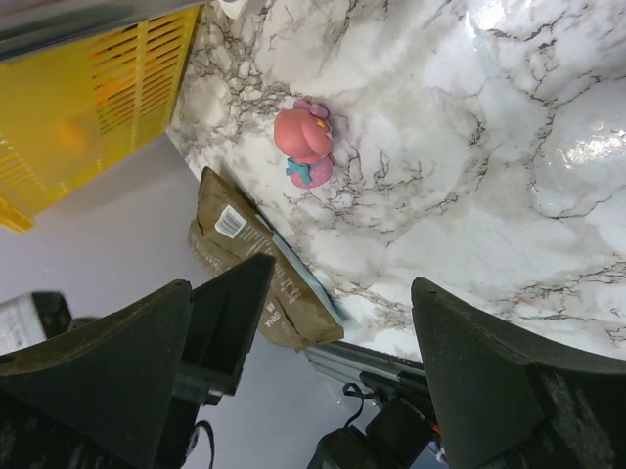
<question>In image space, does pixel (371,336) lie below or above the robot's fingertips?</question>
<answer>below</answer>
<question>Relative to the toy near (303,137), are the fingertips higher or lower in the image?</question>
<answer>lower</answer>
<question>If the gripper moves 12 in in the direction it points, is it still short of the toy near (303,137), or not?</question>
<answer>no</answer>
